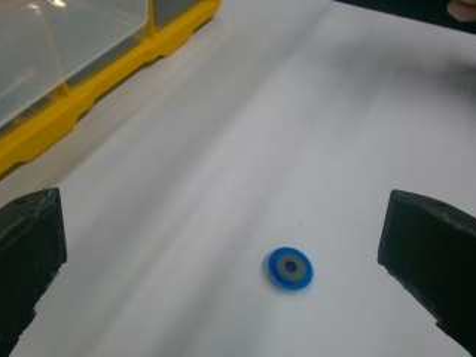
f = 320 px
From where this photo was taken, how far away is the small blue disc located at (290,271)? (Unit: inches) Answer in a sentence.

The estimated depth of the small blue disc located at (290,271) from the camera is 8.2 in.

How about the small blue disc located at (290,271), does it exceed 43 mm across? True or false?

False.

